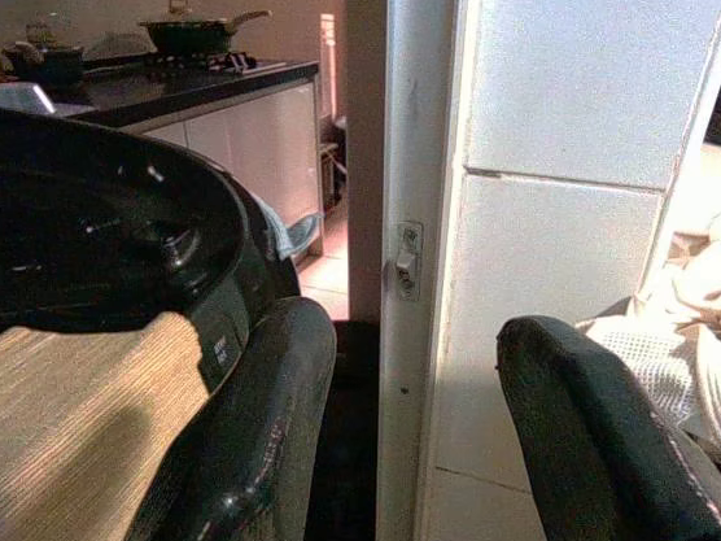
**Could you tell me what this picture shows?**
Two dark gripper fingers are in front of a pale door frame and white tiles, with a large glossy black rounded object at the left and a kitchen counter with pans behind it.

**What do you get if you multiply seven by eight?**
Seven multiplied by eight is 56.

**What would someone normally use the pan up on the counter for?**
A pan is normally used for cooking food on a stove.

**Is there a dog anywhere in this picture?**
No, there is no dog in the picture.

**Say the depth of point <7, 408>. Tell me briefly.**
Point <7, 408> appears at a camera distance of 17.6 centimeters.

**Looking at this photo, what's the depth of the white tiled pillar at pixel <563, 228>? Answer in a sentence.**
Along the camera's viewing axis, the white tiled pillar at pixel <563, 228> is 34.2 centimeters out.

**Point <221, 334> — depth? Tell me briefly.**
The distance between the lens and point <221, 334> is 23.8 centimeters.

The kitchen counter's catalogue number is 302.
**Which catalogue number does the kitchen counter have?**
The kitchen counter's catalogue number is 302.

